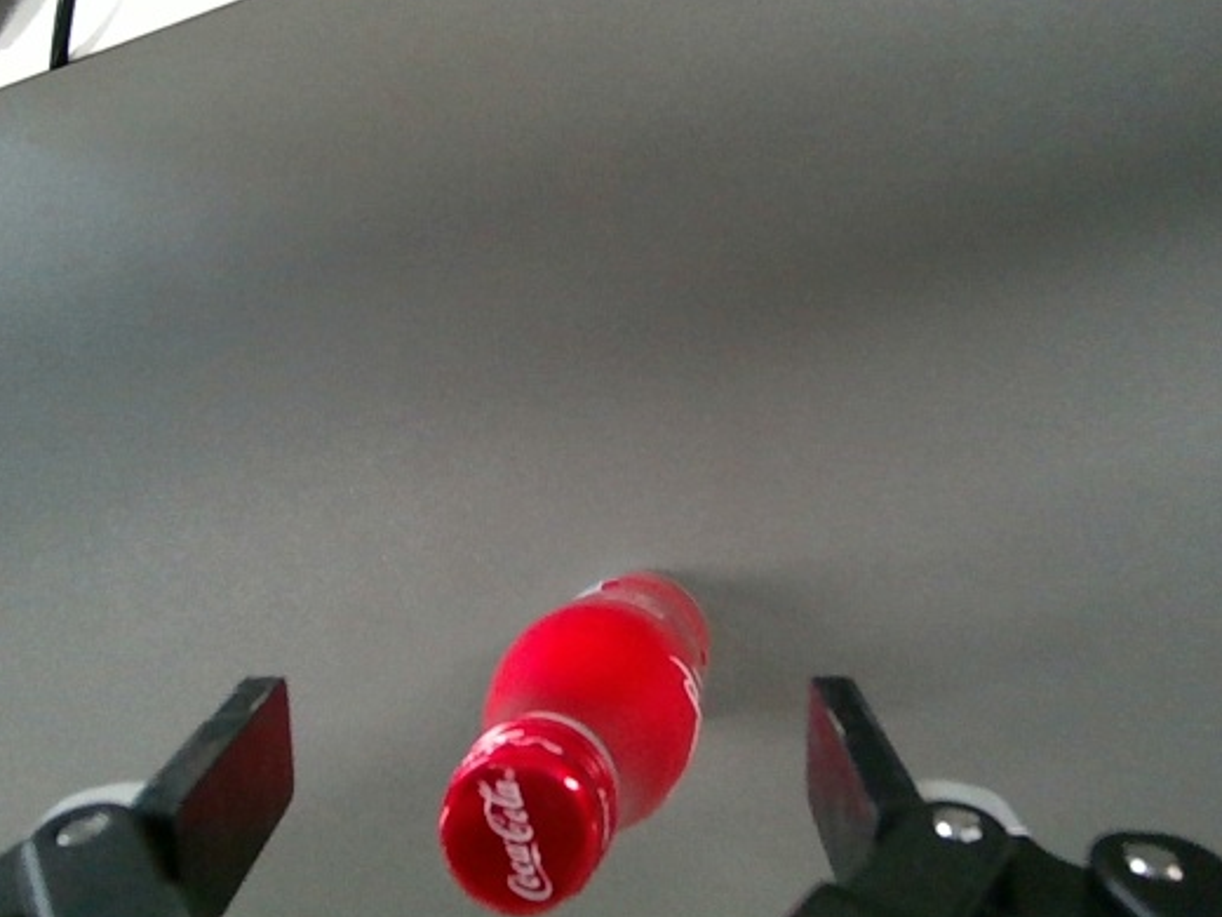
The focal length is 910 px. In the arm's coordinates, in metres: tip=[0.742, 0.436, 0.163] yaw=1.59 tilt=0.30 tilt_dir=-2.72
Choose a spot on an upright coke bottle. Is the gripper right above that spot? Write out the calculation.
Upright coke bottle: at (600, 730)
Spot straight below the gripper: (573, 661)
Error right in the picture ≈ 0.008 m
Error up in the picture ≈ -0.010 m
Picture right, in the arm's axes = (cos(yaw), sin(yaw)) = (cos(1.59), sin(1.59)) = (-0.019, 1.000)
Picture up, in the arm's axes = (-sin(yaw), cos(yaw)) = (-1.000, -0.019)
Move = error right × picture right + error up × picture up = 0.008 × (-0.019, 1.000) + (-0.010) × (-1.000, -0.019) = (0.010, 0.008) m
New position = tip + move = (0.742, 0.436) + (0.010, 0.008) = (0.752, 0.444) m
Length of the move = √(0.010² + 0.008²) = 0.013 m
Lined up (within 0.02 m)? 0.013 < 0.02, so yes
